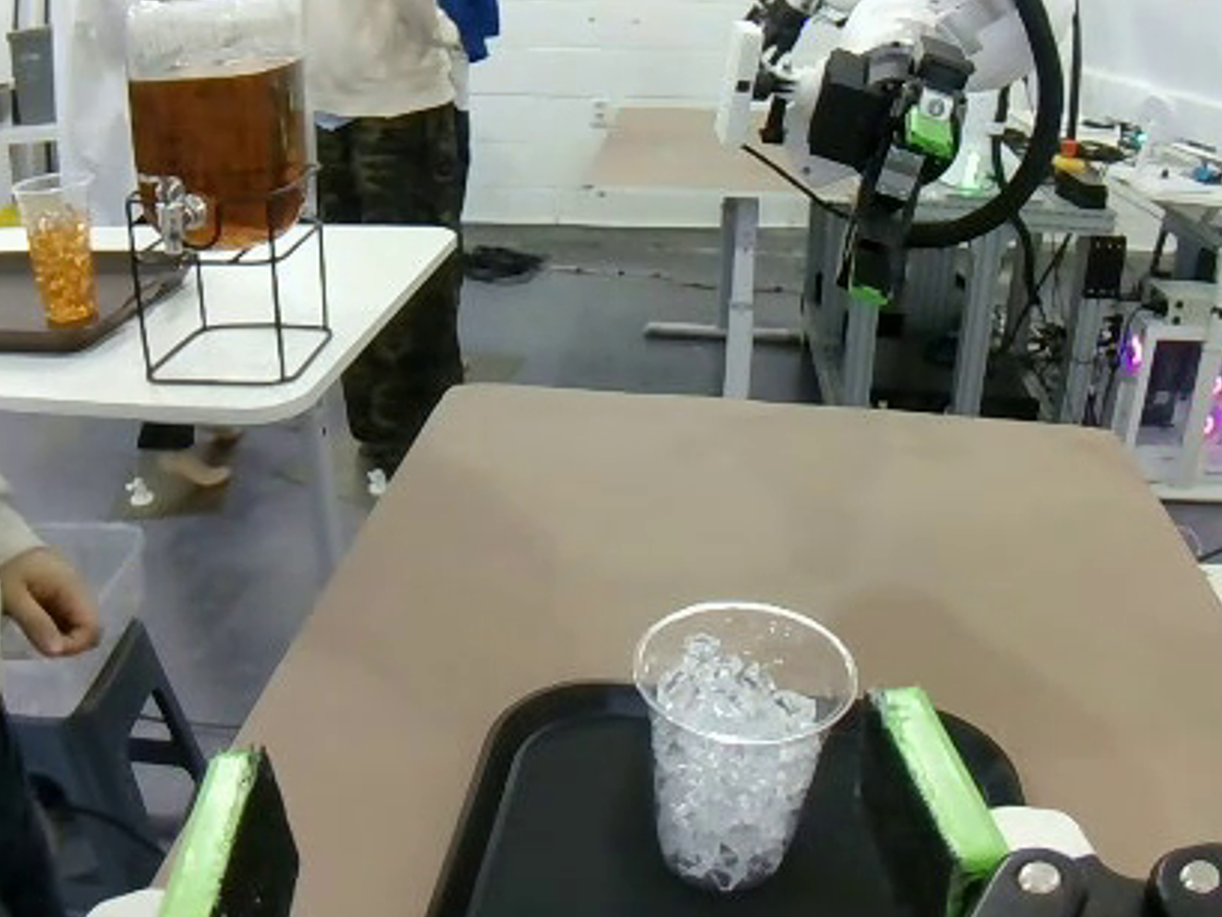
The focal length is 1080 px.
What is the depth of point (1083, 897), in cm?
8.9
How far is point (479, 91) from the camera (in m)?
4.056
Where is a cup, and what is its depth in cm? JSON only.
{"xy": [748, 682], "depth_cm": 43.1}
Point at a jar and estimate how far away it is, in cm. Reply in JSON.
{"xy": [216, 91], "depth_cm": 80.1}
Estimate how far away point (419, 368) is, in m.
2.258
